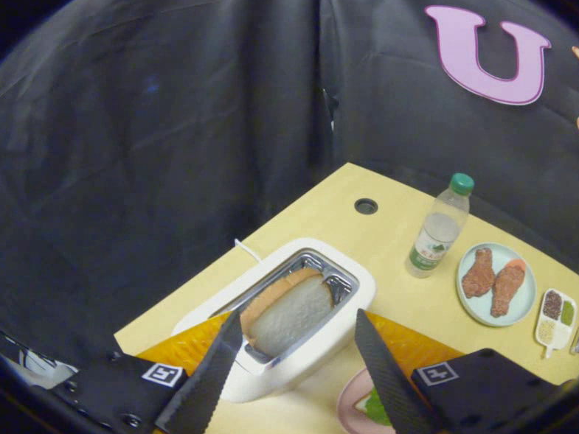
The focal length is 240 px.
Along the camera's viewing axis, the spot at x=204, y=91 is 42.5 cm out.
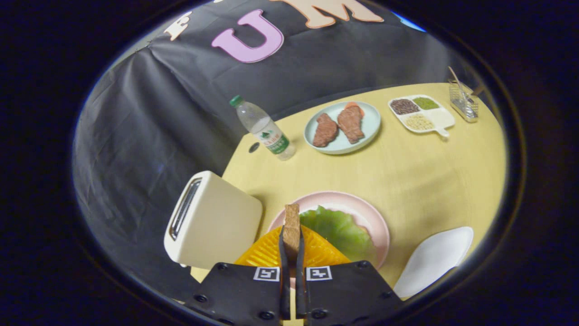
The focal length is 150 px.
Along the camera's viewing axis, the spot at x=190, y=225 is 18.0 cm out.
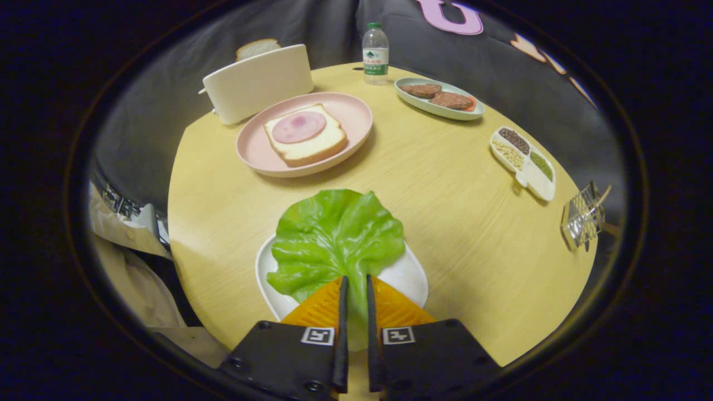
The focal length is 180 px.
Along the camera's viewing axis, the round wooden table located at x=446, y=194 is 19.9 cm out.
